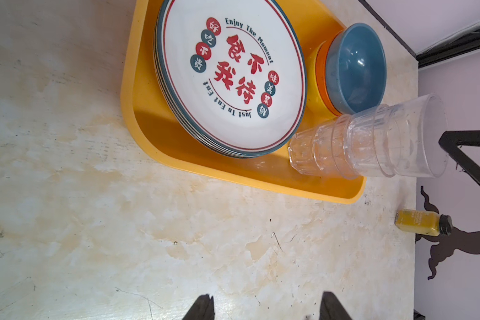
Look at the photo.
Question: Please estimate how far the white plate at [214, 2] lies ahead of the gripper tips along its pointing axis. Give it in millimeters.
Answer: about 263 mm

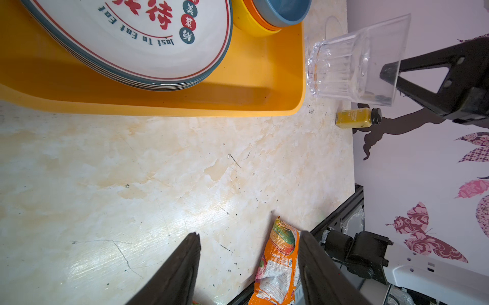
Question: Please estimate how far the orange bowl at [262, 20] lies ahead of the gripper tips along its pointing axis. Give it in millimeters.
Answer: about 220 mm

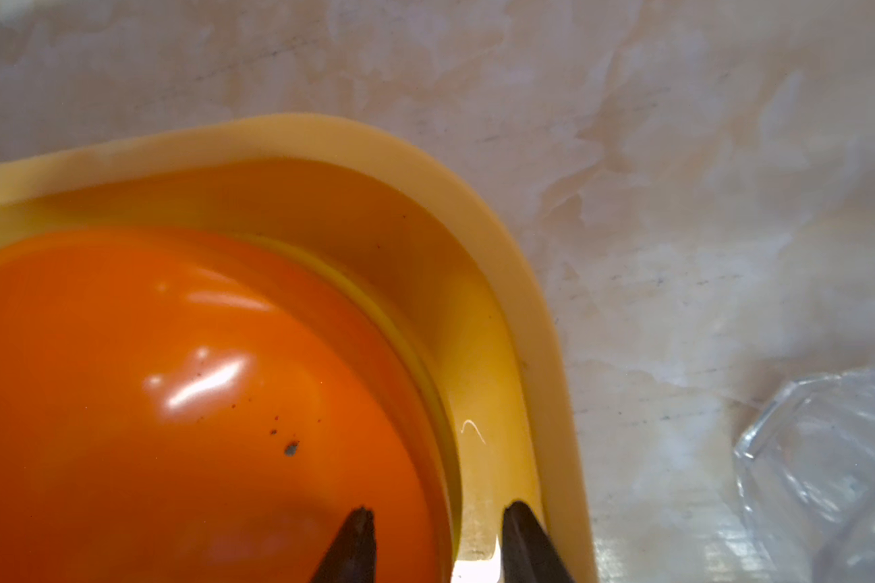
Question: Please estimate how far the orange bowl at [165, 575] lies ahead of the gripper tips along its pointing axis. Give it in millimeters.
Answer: about 12 mm

